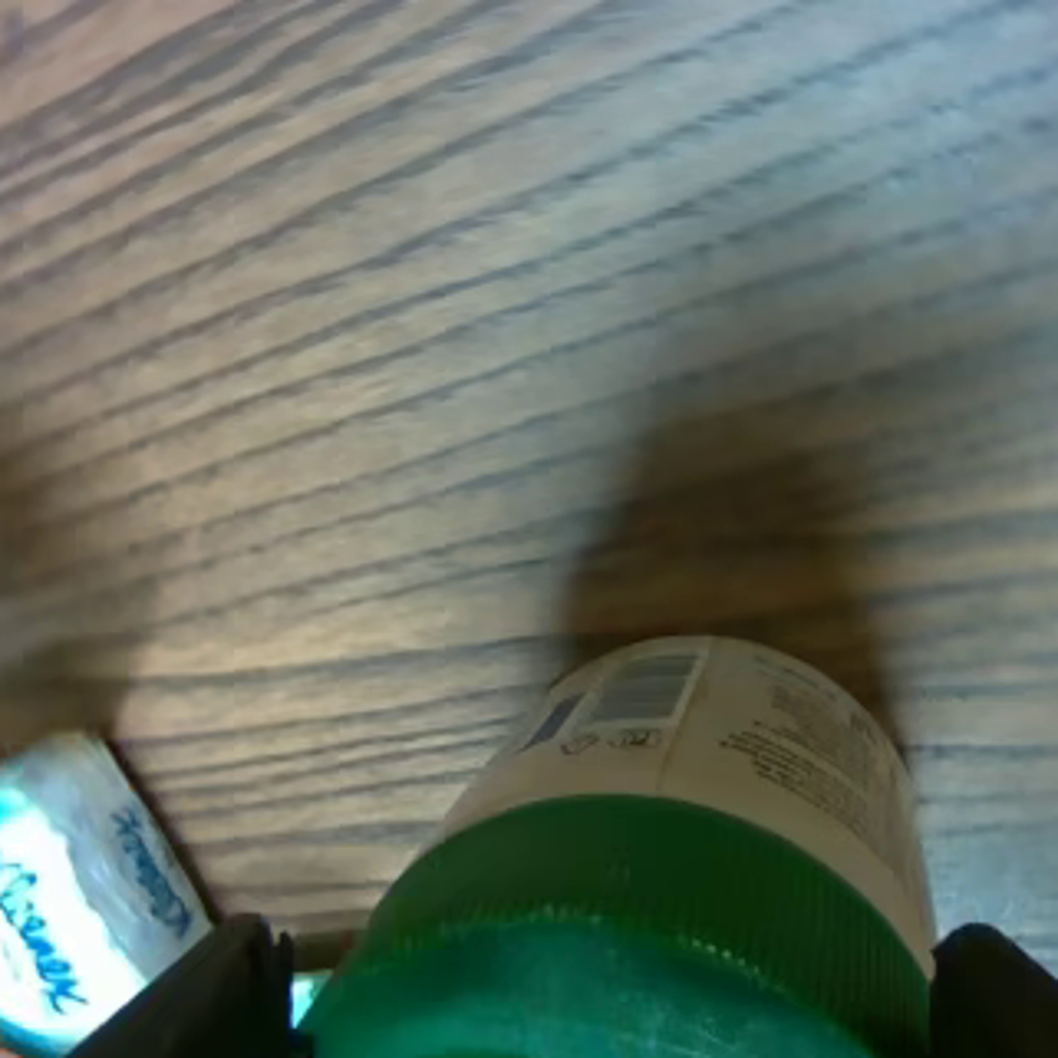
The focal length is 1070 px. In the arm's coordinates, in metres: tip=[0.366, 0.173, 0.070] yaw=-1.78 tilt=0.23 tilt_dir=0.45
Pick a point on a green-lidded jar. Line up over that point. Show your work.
Green-lidded jar: at (624, 1006)
Spot straight below the gripper: (644, 981)
Offset right in the image: about 0.000 m
Offset up in the image: about 0.007 m (as if seen from straight overhead; perspective puts the point's pixel below the landing spot)
Image right, in the arm's axes = (cos(yaw), sin(yaw)) = (cos(-1.78), sin(-1.78)) = (-0.208, -0.978)
Image up, in the arm's axes = (-sin(yaw), cos(yaw)) = (0.978, -0.208)
Move = offset right * image right + offset up * image up = 0.000 * (-0.208, -0.978) + 0.007 * (0.978, -0.208) = (0.007, -0.001) m
Goal = tip + move = (0.366, 0.173) + (0.007, -0.001) = (0.373, 0.172) m
Distance to move = sqrt(0.007^2 + (-0.001)^2) = 0.007 m
Lined up before the move (within 0.02 m)? 0.007 < 0.02, so yes
